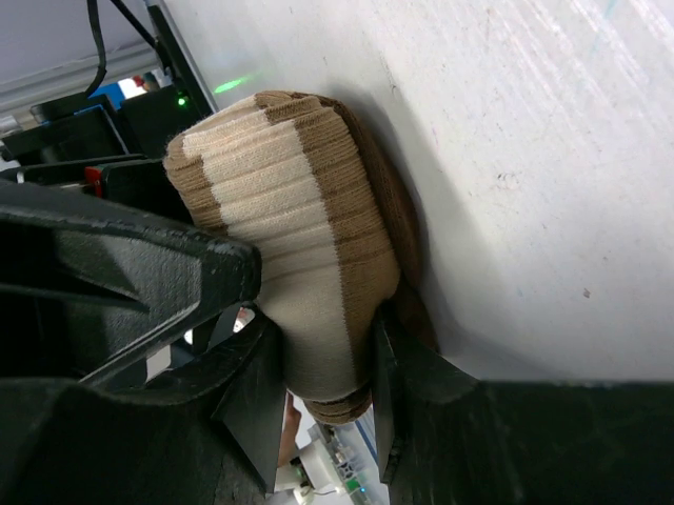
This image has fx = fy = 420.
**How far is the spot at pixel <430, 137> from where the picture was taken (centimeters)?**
Around 8.6 cm

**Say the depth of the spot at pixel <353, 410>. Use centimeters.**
Around 3.2 cm

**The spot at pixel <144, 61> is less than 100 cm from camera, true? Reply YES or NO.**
YES

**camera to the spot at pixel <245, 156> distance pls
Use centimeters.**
Around 9.5 cm

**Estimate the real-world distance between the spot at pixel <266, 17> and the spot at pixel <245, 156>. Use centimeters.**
Around 7.5 cm

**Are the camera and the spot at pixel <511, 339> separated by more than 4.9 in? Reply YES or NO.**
NO

